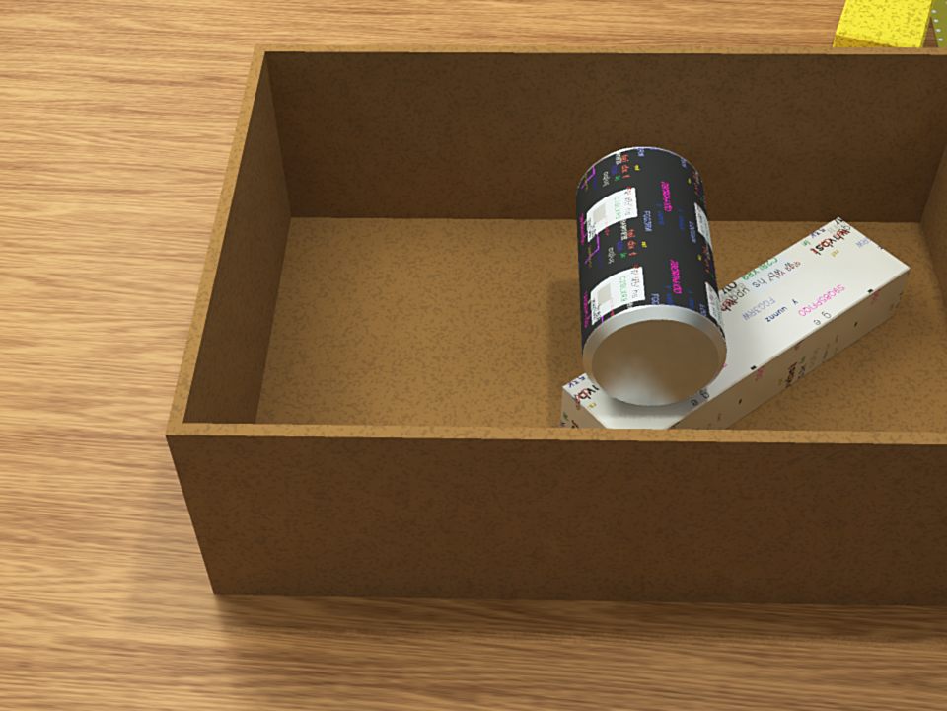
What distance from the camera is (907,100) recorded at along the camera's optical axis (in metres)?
0.695

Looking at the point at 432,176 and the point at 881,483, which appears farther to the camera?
the point at 432,176

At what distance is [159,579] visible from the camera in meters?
0.610

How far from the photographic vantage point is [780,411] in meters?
0.668

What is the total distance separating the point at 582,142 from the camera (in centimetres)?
72.2

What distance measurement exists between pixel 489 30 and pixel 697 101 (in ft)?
0.798

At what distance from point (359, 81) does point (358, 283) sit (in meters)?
0.112

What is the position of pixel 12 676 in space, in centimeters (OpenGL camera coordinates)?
(-20.4, -14.2, -57.7)

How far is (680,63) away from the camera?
2.234 feet

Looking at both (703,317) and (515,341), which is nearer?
(703,317)

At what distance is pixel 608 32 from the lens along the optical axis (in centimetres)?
89.5

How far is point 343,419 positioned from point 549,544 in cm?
15.1

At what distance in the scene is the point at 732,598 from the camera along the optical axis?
594 millimetres

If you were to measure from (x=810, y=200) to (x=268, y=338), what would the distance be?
31.8 centimetres

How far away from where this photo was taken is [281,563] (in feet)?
1.908

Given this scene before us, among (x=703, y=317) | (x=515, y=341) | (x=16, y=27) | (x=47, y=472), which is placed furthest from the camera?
(x=16, y=27)

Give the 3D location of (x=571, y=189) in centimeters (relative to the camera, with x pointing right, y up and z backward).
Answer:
(5.6, 9.5, -74.7)
